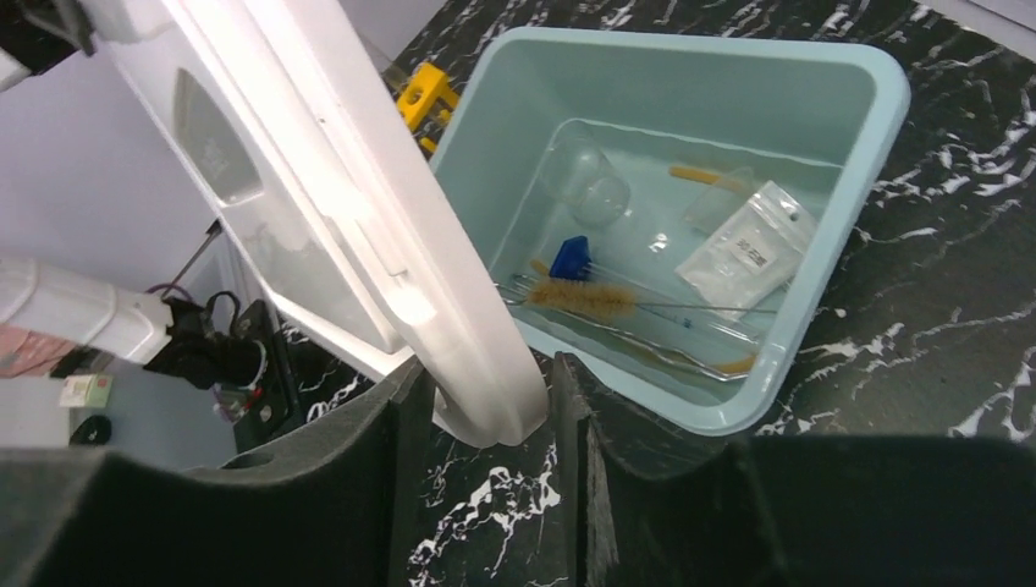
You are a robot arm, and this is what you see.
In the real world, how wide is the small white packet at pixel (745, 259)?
That'd be about 5.8cm.
